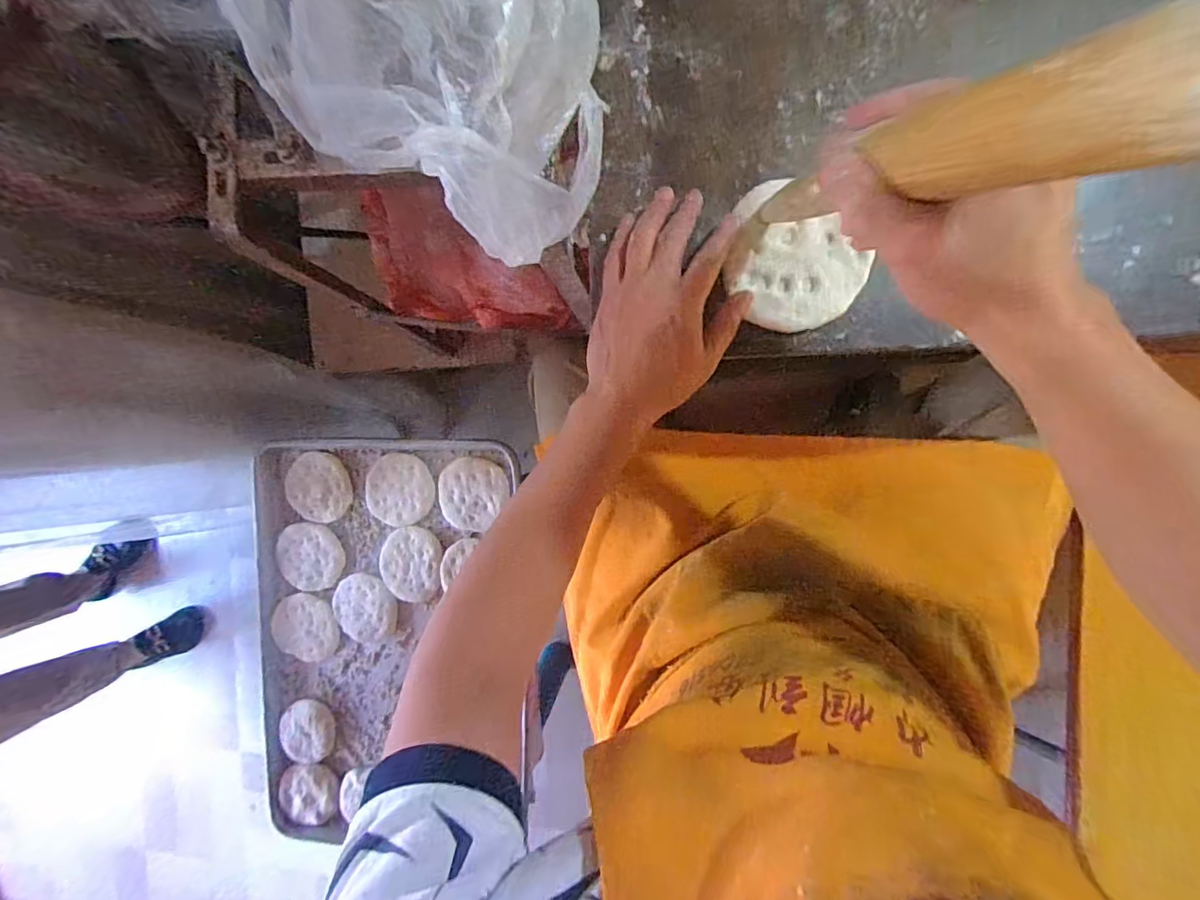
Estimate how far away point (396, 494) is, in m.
0.73
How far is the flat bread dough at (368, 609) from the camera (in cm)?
77.2
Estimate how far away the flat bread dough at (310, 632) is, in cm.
79.5
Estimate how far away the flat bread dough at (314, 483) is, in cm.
76.2
